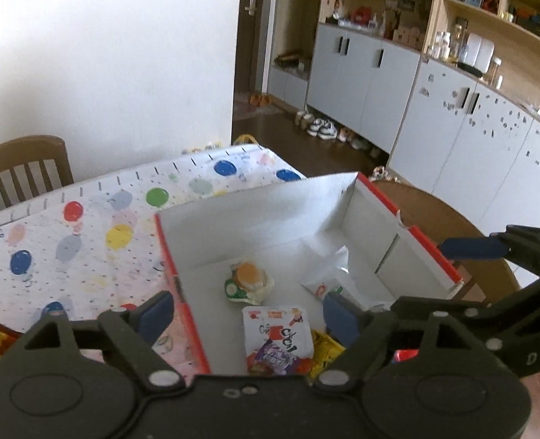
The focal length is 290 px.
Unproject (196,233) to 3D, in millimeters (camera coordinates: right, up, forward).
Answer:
(-84, -16, 327)

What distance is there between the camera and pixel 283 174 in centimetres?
54.7

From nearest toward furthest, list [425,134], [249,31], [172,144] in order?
[172,144]
[425,134]
[249,31]

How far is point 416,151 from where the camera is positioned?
175.6cm

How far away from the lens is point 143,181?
1.564 ft

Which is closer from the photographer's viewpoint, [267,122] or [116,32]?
[116,32]

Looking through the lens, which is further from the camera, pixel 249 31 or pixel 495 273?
pixel 249 31

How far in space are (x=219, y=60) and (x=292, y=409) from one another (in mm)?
1273

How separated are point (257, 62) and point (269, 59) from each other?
0.137m

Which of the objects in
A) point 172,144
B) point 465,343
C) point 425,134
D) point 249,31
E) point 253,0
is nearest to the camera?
point 465,343

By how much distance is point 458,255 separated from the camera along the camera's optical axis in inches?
7.60

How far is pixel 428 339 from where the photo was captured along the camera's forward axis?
7.1 centimetres

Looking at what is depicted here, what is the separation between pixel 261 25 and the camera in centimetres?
245.9

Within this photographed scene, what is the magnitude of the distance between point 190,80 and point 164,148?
33.0 centimetres

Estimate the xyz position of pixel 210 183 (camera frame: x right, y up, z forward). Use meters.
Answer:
(-0.106, 0.065, 0.501)

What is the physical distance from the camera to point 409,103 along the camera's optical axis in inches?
65.28

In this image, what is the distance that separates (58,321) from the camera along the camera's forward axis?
0.071 metres

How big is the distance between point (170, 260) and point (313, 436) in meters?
0.223

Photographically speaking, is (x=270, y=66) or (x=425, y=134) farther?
(x=270, y=66)

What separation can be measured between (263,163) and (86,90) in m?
0.814

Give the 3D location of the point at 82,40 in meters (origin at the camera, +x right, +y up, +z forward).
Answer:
(-0.644, 0.643, 0.708)

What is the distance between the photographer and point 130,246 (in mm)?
376

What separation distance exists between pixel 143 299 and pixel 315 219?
25.8 cm
